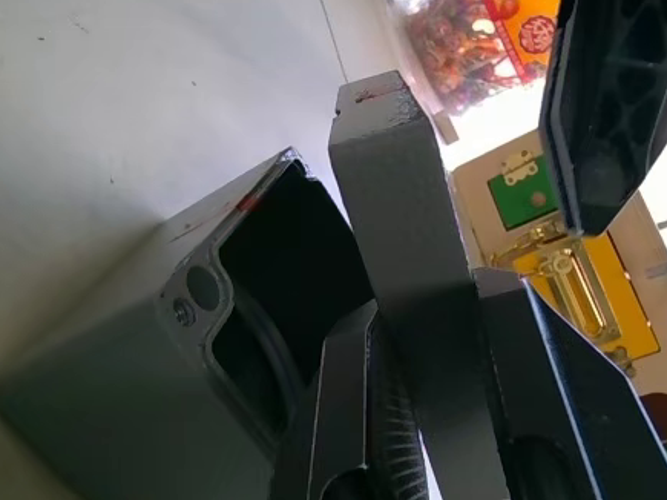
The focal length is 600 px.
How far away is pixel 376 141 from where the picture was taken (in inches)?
3.17

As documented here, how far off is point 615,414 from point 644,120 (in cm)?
8.7

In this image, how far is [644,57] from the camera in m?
0.125

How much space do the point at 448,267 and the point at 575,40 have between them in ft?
0.254

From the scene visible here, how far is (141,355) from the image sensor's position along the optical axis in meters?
0.091

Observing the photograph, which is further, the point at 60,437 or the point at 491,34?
the point at 491,34

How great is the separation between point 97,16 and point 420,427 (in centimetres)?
14.5

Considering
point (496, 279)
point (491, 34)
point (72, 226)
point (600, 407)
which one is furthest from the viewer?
point (491, 34)

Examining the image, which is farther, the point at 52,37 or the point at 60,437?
the point at 52,37

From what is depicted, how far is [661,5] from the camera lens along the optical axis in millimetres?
125

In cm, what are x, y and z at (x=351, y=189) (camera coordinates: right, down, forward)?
(0.2, -0.8, 8.2)

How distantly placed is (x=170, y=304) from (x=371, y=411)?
3.8cm

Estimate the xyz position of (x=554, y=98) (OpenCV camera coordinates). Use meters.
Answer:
(0.049, -0.034, 0.133)

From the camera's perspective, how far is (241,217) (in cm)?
10.6

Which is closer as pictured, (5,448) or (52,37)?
(5,448)

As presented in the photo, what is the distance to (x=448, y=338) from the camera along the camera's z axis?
86mm

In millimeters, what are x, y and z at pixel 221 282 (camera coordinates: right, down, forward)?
(-19, 6, 101)

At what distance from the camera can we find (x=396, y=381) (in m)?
0.086

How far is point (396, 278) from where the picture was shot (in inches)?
3.34

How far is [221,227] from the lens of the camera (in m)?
0.102

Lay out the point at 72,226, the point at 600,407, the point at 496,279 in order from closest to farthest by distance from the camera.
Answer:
the point at 600,407 < the point at 496,279 < the point at 72,226

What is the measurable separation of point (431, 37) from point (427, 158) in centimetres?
50.1

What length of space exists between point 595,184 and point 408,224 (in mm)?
72
